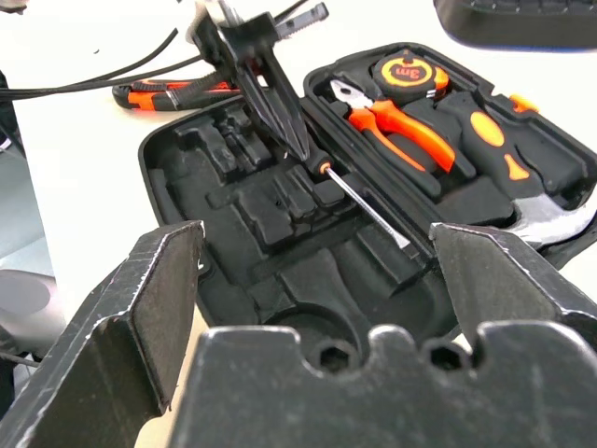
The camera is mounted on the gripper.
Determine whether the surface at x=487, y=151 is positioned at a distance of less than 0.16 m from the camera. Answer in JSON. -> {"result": false}
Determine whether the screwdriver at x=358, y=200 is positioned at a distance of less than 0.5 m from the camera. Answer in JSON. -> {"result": true}
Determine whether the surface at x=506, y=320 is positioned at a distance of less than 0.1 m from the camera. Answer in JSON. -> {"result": true}
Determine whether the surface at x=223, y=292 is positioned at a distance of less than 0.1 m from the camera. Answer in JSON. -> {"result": false}
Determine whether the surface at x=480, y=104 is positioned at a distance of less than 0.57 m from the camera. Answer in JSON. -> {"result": true}
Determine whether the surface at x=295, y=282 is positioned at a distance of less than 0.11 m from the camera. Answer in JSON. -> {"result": false}
